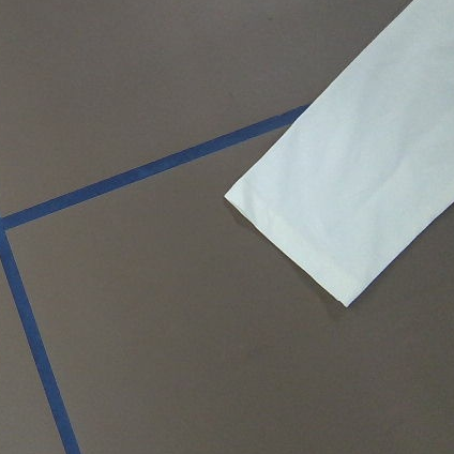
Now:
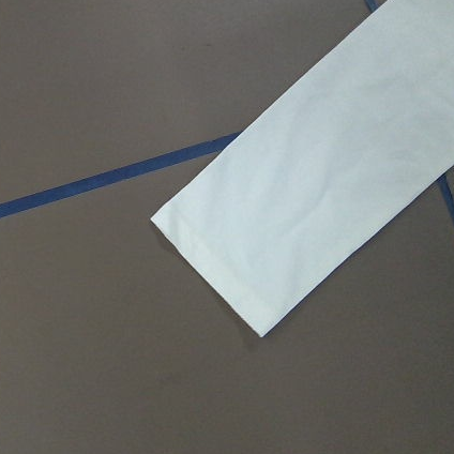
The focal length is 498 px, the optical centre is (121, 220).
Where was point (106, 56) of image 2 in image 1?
[170, 38]
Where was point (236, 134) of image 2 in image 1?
[305, 106]
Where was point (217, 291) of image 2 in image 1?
[297, 264]
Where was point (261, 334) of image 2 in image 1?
[346, 304]
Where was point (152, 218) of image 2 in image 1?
[226, 195]
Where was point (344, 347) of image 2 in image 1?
[431, 314]
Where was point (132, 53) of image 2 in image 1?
[195, 33]
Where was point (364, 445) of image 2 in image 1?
out of view
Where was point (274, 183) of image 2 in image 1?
[348, 152]
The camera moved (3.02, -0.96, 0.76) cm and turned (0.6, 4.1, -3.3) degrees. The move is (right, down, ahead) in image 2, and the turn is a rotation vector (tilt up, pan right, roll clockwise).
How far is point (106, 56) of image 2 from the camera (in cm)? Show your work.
In image 1: (170, 38)
Lens distortion: small
With the camera's turn undone = (170, 38) rotated by (-0.6, -4.1, 3.3) degrees = (144, 47)
Shift in x = 144 - 106 = 38 px
Pixels from centre = 144 - 121 = 23 px
Depth = (focal length * move right - pixels from centre * move ahead) / shift = (498 * 3.02 - 23 * 0.76) / 38 = (1503.96 - 17.48) / 38 = 1486.48 / 38 = 39.1 cm
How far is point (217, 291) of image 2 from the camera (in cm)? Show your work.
In image 1: (297, 264)
Lens distortion: small
With the camera's turn undone = (297, 264) rotated by (-0.6, -4.1, 3.3) degrees = (255, 277)
Shift in x = 255 - 217 = 38 px
Pixels from centre = 255 - 121 = 134 px
Depth = (focal length * move right - pixels from centre * move ahead) / shift = (498 * 3.02 - 134 * 0.76) / 38 = (1503.96 - 101.84) / 38 = 1402.12 / 38 = 36.9 cm
